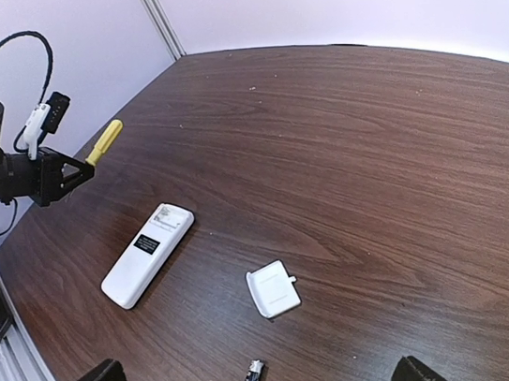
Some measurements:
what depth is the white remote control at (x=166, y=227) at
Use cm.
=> 35.2 centimetres
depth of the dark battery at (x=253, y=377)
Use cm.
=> 22.7 centimetres
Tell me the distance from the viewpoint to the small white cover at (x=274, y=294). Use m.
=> 0.274 metres
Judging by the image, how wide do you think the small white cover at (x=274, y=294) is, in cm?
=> 4.1 centimetres
